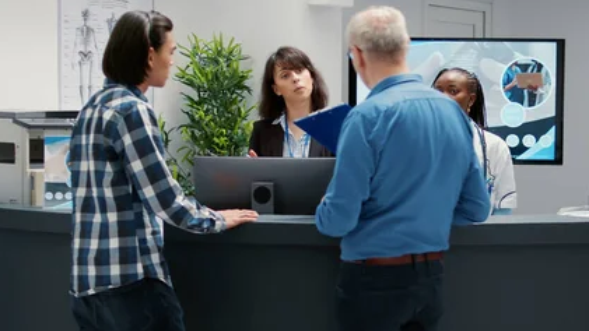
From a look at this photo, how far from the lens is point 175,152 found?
6.19 meters

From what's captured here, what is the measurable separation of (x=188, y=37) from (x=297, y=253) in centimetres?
291

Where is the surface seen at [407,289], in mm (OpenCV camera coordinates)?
(308, 339, 3000)

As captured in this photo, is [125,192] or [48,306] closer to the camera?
[125,192]

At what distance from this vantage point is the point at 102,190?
3057 mm

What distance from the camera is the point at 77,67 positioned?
215 inches

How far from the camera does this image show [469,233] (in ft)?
11.1

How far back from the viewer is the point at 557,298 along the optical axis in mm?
3460

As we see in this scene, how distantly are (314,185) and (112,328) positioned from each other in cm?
77

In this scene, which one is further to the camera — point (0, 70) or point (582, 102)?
point (582, 102)

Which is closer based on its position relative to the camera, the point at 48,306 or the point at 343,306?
the point at 343,306

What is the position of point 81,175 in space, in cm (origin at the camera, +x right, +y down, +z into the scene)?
(-59, 3, 309)

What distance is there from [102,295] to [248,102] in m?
3.31

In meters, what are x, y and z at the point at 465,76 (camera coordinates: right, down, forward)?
(0.67, -0.35, 4.31)

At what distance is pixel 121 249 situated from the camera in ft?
10.0

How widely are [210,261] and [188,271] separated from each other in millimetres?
95

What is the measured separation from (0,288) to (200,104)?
2230mm

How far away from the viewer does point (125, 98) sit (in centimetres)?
306

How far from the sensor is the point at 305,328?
3.47 m

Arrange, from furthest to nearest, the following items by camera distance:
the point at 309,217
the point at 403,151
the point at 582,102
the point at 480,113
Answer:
the point at 582,102, the point at 480,113, the point at 309,217, the point at 403,151

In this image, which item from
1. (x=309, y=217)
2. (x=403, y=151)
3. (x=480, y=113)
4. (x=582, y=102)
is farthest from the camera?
(x=582, y=102)

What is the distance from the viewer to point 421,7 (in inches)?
336

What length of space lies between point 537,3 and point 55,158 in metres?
6.57
